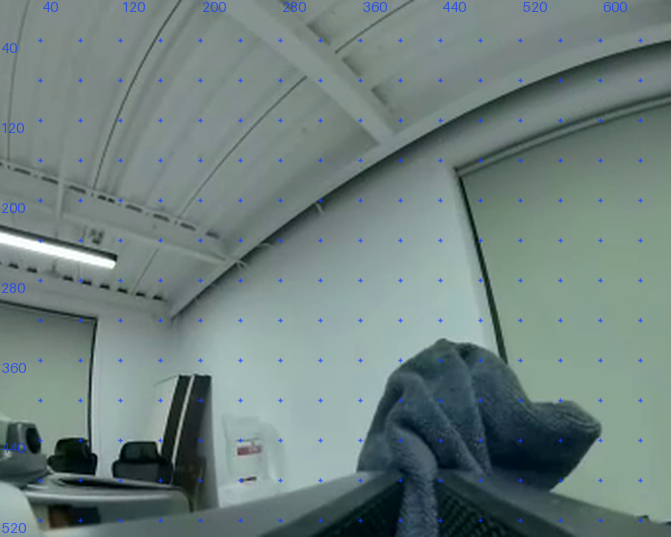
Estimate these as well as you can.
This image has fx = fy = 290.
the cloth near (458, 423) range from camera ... 0.09 m
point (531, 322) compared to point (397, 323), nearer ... point (531, 322)
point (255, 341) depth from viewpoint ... 2.25 m
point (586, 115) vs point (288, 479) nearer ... point (586, 115)
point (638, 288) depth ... 0.77 m
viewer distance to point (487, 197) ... 1.43 m
